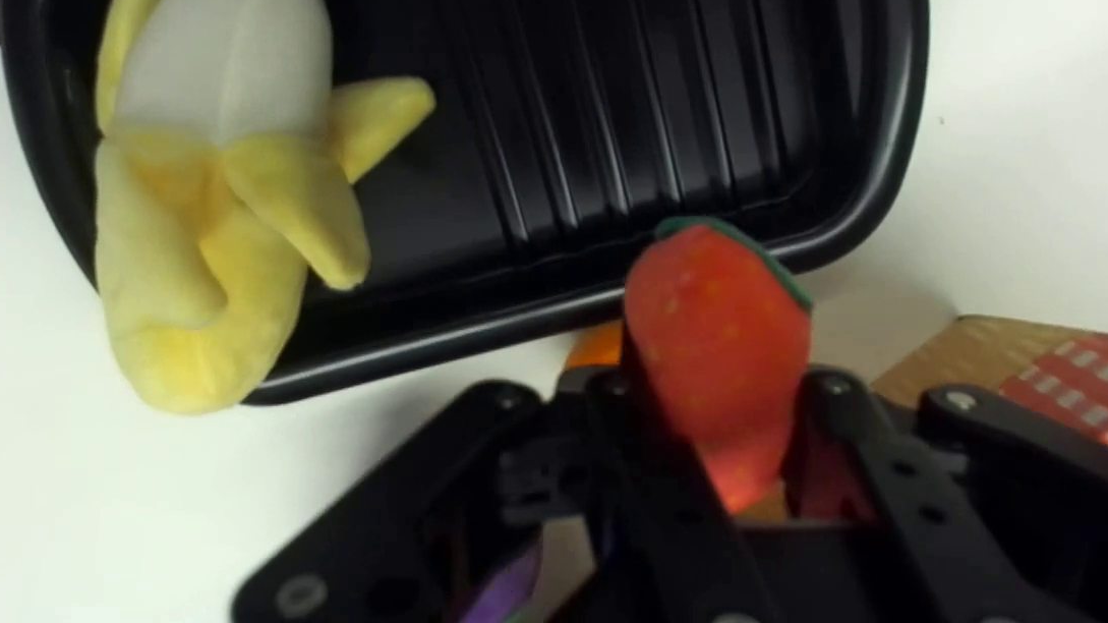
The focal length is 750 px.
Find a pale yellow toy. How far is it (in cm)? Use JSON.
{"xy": [238, 153], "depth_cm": 19.5}
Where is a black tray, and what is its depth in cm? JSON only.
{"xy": [662, 39], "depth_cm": 22.8}
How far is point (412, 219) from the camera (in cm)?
24.9
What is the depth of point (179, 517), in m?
0.291
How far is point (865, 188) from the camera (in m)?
0.218
